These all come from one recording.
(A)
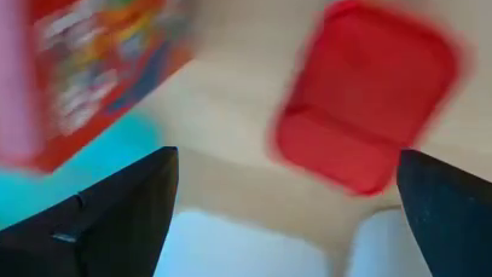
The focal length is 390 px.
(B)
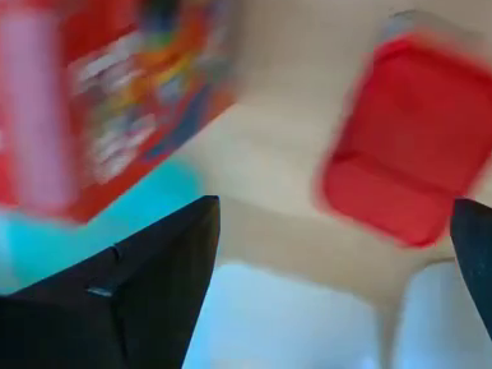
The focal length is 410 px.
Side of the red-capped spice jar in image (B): right.
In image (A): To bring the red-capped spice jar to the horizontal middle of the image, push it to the left.
